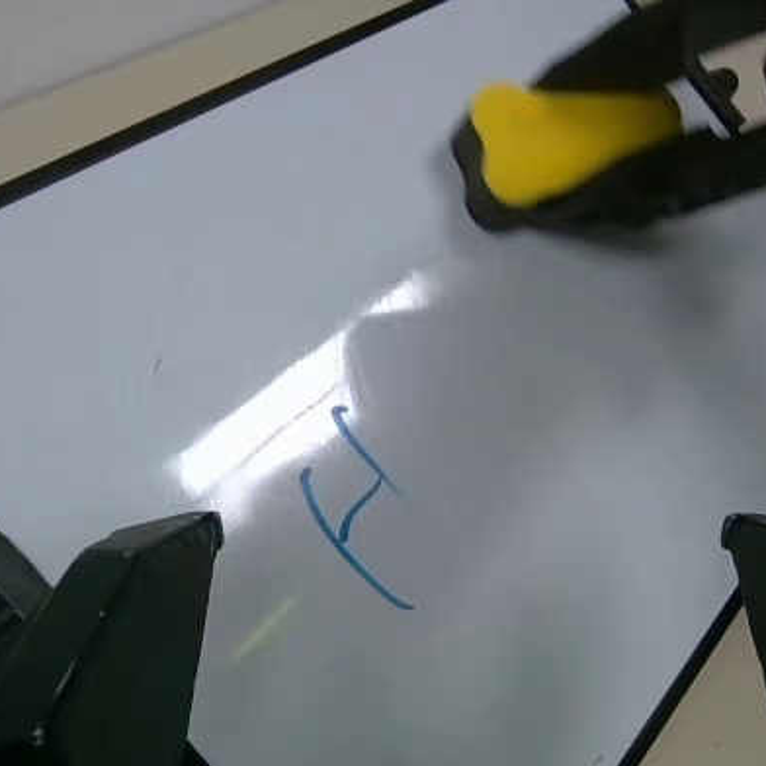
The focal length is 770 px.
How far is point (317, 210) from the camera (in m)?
0.194
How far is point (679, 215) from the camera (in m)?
0.214
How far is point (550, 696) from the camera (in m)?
0.183
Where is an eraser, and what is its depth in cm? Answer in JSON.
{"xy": [569, 143], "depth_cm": 20.7}
